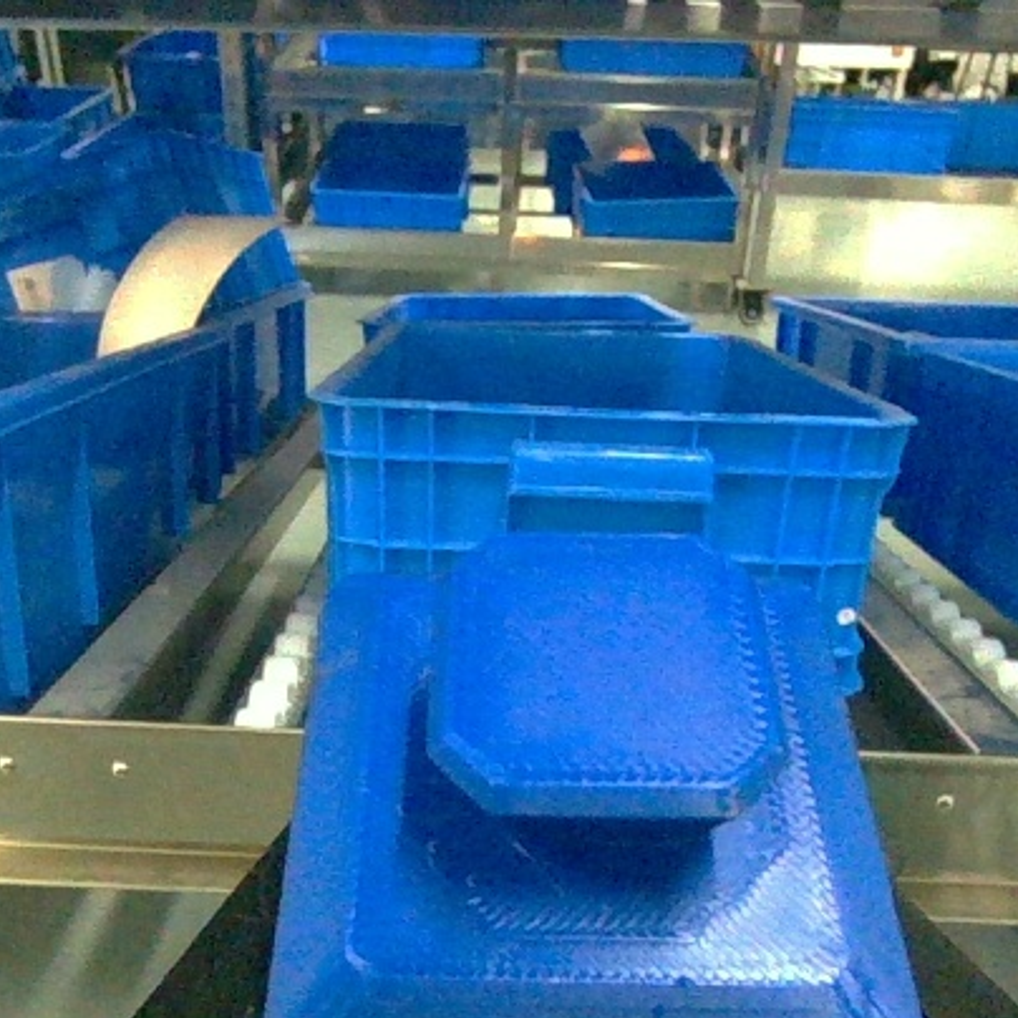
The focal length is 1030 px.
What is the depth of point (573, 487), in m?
0.50
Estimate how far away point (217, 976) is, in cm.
7.0
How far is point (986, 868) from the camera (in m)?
0.54
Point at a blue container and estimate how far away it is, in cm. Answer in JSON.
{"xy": [588, 968], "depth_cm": 6.2}
